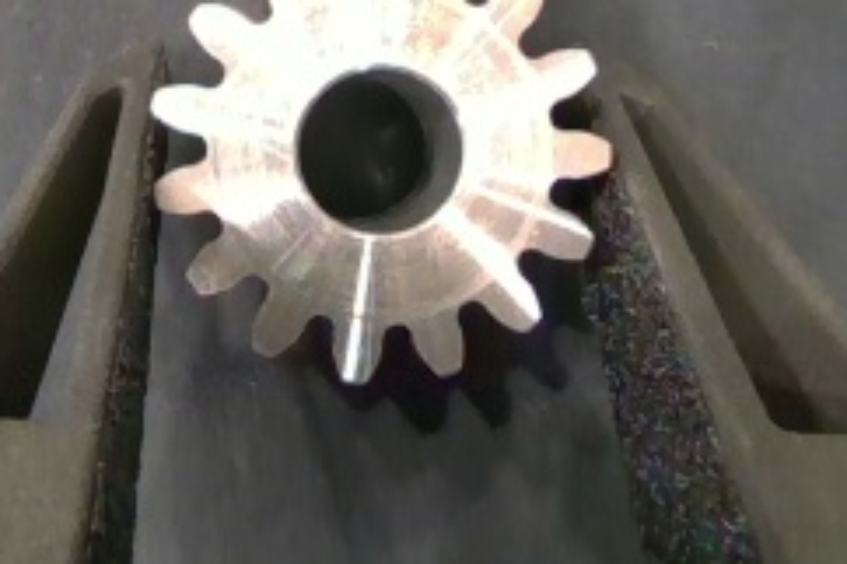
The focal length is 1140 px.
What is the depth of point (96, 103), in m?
0.111
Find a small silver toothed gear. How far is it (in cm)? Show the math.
Position in the image: (379, 71)
Endpoints: (171, 173), (574, 130)
Span in pixels = √((574 - 171)² + (173 - 130)²) = 405 px
Actual span ≈ 3.9 cm
Distance from the camera = focal length × actual span / span in pixels = 1140 × 3.9 / 405 = 11.0 cm
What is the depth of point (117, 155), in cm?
10.3
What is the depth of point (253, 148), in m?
0.109
